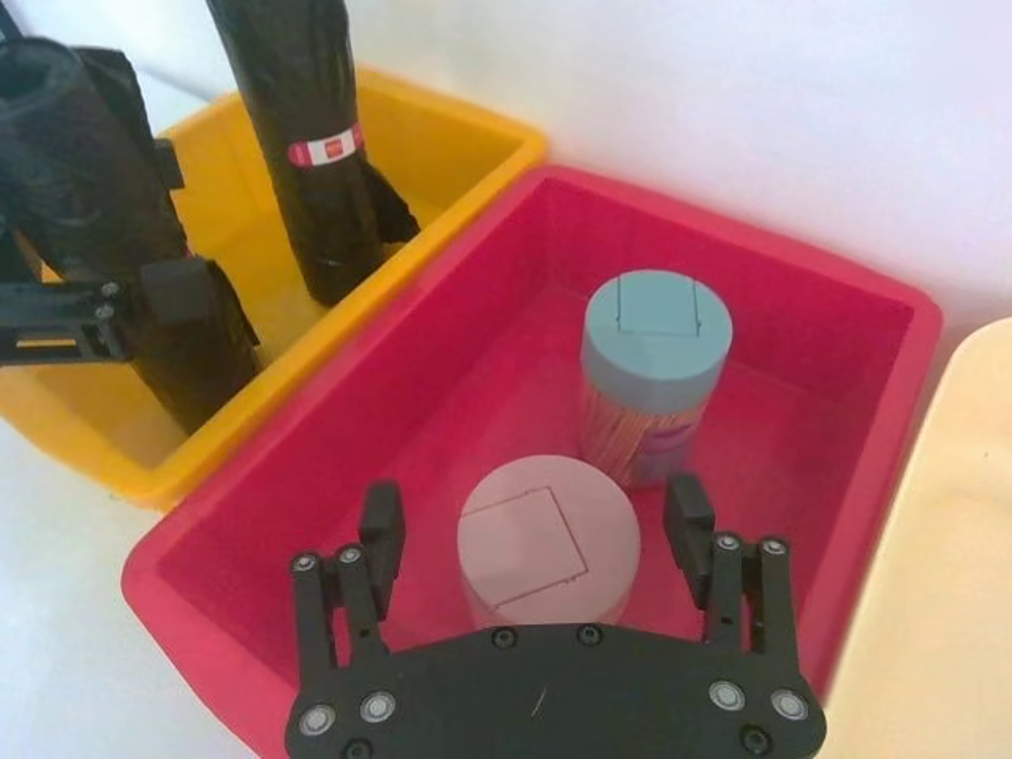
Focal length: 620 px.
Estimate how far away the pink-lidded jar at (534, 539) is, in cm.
16.4
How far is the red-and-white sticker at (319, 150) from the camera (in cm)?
26.1
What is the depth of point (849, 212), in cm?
25.0
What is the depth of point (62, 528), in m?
0.256
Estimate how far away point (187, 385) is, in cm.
24.6
